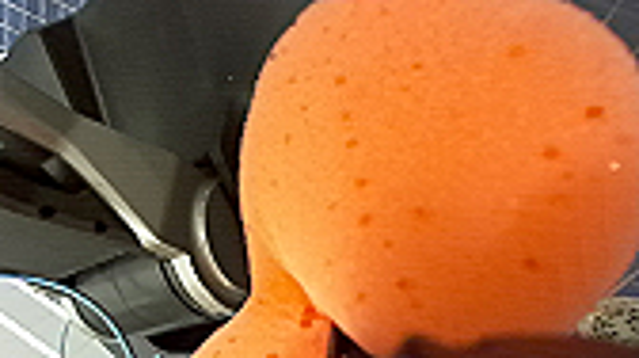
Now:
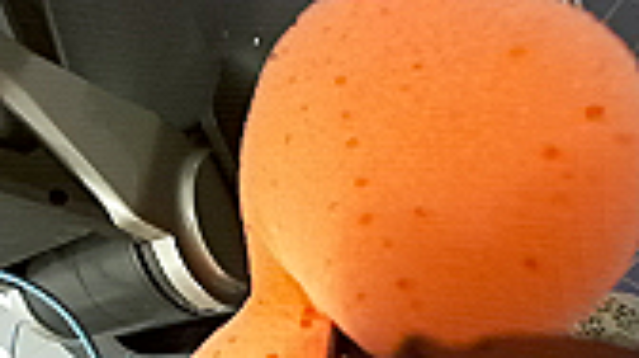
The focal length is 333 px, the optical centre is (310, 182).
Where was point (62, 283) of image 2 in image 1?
[103, 292]
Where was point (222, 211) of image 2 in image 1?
[230, 232]
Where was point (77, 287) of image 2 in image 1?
[115, 295]
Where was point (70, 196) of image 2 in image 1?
[109, 225]
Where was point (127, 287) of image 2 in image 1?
[153, 295]
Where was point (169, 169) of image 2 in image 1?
[185, 199]
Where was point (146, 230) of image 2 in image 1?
[167, 250]
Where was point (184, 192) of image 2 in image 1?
[196, 216]
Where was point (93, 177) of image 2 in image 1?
[125, 209]
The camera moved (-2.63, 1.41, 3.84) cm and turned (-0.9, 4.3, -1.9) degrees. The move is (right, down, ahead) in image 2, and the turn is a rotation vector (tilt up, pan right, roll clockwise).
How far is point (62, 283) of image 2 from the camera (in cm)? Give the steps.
Match in image 1: (103, 292)
Lens distortion: small
With the camera's turn undone = (103, 292) rotated by (0.9, -4.3, 1.9) degrees = (64, 284)
Disparity in x = 64 - 62 = 2 px, too small to triangulate
Estimated depth ≈ 22.5 cm
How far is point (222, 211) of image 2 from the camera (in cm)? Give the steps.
Match in image 1: (230, 232)
Lens distortion: small
With the camera's turn undone = (230, 232) rotated by (0.9, -4.3, 1.9) degrees = (202, 225)
Disparity in x = 202 - 222 = -20 px
Pixels from centre = 202 - 310 = -108 px
Depth = (focal length × move right - pixels from centre × move ahead) / disparity = (333 × (-2.63) - (-108) × 3.84) / (-20) = (-875.79 - (-414.72)) / (-20) = -461.07 / (-20) = 23.1 cm
